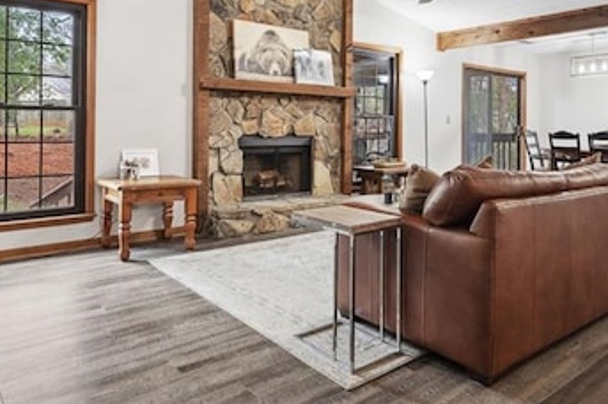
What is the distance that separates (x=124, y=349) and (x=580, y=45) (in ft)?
28.0

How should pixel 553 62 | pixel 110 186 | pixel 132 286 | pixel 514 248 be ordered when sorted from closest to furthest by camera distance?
pixel 514 248 → pixel 132 286 → pixel 110 186 → pixel 553 62

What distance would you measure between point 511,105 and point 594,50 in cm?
172

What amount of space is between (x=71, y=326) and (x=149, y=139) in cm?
235

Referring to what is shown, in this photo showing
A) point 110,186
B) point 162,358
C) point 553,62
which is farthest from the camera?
point 553,62

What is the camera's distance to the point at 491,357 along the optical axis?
2.19 meters

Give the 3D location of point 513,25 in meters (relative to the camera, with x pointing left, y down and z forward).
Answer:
(-2.76, -2.32, 6.06)

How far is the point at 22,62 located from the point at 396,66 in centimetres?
442

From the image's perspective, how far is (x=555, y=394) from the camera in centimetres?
214

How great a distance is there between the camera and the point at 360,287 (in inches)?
113

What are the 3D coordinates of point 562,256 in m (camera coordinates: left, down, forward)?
(-1.32, 0.27, 2.45)

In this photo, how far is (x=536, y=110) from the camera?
8.99m

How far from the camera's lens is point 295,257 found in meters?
4.44

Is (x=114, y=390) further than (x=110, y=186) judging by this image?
No

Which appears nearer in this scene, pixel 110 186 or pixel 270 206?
pixel 110 186

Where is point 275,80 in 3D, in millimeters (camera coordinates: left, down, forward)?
(295, -1379, 5579)

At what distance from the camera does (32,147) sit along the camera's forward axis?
184 inches

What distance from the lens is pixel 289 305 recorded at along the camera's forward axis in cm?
332

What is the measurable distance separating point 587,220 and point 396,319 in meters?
1.15

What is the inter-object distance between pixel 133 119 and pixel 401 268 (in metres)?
3.40

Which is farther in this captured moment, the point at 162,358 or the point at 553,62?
the point at 553,62

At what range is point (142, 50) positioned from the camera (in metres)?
4.92

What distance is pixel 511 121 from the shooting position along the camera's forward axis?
28.5ft
